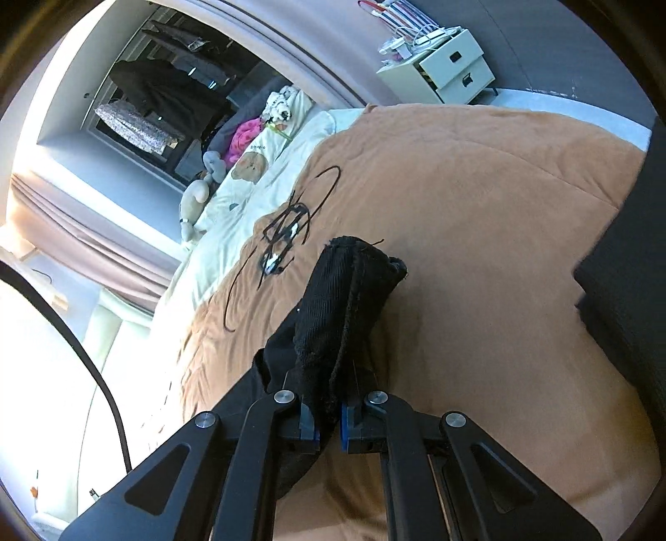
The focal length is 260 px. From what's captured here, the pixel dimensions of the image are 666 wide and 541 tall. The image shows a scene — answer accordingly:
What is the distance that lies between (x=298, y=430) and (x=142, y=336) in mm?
1762

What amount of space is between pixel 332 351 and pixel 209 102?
1.697m

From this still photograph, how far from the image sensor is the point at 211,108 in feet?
3.896

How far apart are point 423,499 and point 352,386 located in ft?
0.164

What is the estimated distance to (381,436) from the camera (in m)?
0.065

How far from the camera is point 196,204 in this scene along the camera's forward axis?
124.8 centimetres

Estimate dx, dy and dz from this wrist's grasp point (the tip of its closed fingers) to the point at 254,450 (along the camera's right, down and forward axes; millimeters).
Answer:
(-19, 5, -75)

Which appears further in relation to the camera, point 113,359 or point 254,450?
point 113,359

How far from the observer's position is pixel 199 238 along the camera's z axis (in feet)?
4.191

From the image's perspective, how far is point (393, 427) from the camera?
2.51 inches

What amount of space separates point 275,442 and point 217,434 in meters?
0.017

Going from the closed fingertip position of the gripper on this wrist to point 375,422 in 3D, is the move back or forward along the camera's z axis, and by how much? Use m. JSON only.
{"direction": "back", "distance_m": 0.059}

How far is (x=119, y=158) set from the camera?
1229 millimetres

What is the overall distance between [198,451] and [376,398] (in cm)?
5.6

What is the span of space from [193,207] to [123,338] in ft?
3.026

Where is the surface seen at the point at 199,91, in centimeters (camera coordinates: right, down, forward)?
(-76.6, -115.6, 109.9)

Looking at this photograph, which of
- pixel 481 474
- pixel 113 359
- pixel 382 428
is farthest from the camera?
pixel 113 359

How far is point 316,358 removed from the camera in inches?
3.57

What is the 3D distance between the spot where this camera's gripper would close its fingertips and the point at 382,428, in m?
0.064

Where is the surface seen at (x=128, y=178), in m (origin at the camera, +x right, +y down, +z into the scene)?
(-1.272, -0.684, 1.209)

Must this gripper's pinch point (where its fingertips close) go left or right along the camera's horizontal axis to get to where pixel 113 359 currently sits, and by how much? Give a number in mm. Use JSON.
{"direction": "left", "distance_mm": 1237}

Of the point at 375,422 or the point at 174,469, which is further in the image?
the point at 375,422

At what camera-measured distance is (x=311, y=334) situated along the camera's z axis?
3.66 inches

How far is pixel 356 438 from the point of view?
0.213 ft

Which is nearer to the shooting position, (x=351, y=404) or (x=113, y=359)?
(x=351, y=404)

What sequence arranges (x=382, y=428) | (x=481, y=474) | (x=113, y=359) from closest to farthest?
(x=481, y=474) < (x=382, y=428) < (x=113, y=359)

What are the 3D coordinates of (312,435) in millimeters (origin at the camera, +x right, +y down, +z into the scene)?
(-4, 44, 67)
